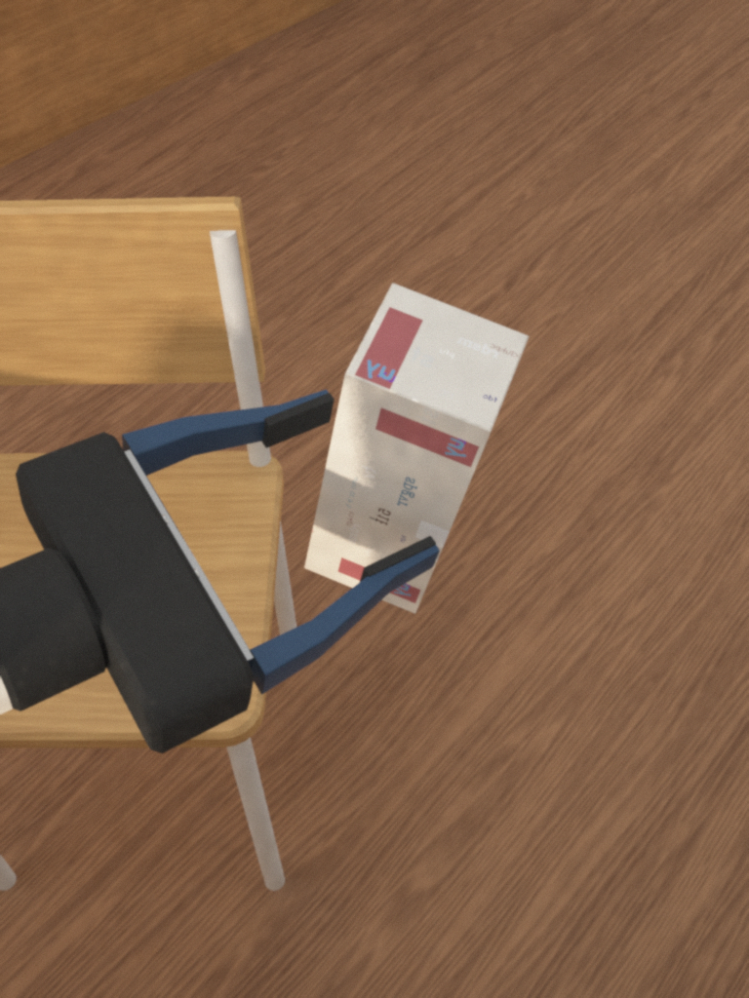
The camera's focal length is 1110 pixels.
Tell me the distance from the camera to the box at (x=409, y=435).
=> Estimated at 21 inches.
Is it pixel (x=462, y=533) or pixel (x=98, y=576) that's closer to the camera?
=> I'd say pixel (x=98, y=576).
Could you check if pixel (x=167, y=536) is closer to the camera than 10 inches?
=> nope
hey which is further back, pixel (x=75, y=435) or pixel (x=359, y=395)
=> Pixel (x=75, y=435) sits farther back.
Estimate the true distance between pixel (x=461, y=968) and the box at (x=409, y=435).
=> Straight line: 45 inches.
